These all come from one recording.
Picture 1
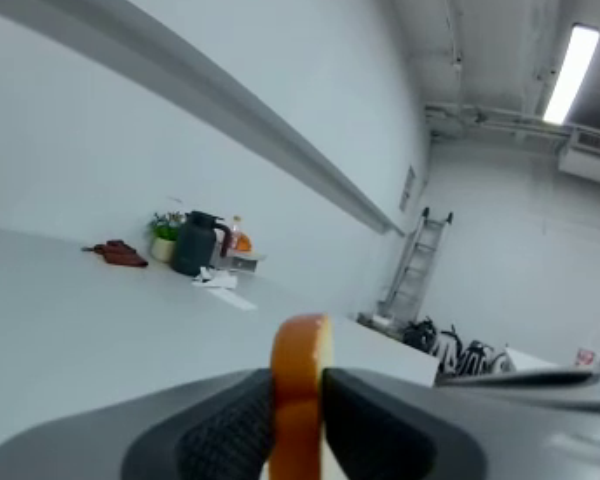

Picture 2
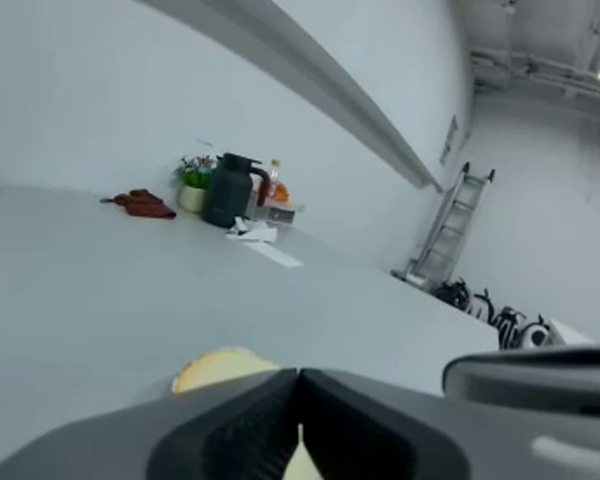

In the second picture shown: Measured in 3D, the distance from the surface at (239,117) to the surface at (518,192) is 3.35m.
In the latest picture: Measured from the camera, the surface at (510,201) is 2.70m away.
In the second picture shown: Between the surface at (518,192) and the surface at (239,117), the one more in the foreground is the surface at (239,117).
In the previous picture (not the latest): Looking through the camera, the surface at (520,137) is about 2.71m away.
